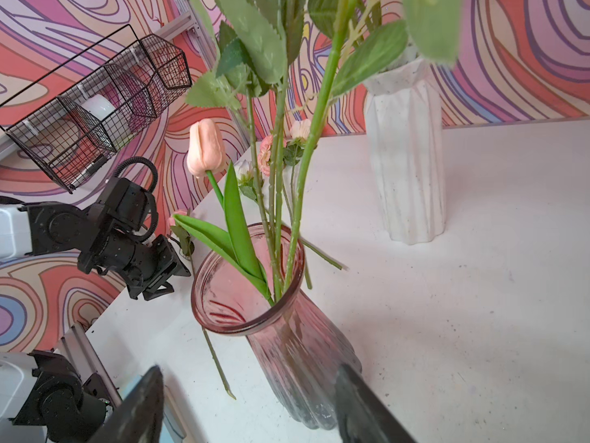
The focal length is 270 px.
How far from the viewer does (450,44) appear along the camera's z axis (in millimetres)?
69

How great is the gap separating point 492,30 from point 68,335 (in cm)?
101.4

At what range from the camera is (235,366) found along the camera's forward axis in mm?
393

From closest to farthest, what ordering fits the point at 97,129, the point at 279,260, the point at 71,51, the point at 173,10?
the point at 279,260 → the point at 97,129 → the point at 71,51 → the point at 173,10

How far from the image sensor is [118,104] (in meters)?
0.59

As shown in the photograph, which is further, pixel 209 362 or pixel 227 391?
pixel 209 362

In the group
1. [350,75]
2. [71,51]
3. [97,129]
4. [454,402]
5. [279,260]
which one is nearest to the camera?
[350,75]

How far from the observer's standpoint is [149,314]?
0.53 m

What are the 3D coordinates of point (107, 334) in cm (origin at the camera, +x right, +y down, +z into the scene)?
(-40.5, 23.0, 52.6)

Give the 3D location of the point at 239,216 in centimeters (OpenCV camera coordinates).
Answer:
(-4.9, -0.4, 23.1)

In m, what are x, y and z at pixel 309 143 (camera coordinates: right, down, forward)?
(0.007, -0.040, 0.155)

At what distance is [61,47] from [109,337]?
1.944 feet

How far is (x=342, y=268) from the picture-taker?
1.477 ft

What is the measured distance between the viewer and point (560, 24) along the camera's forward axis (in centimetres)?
47.9

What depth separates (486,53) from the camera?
0.54m

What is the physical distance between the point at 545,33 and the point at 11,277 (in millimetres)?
1041

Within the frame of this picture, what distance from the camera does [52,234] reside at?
28.2cm

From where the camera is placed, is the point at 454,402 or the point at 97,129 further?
the point at 97,129

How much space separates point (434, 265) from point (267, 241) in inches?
11.00

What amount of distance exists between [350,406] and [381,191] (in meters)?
0.35

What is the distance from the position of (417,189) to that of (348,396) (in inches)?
12.95

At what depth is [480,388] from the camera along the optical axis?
306 mm

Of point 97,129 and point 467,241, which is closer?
point 467,241
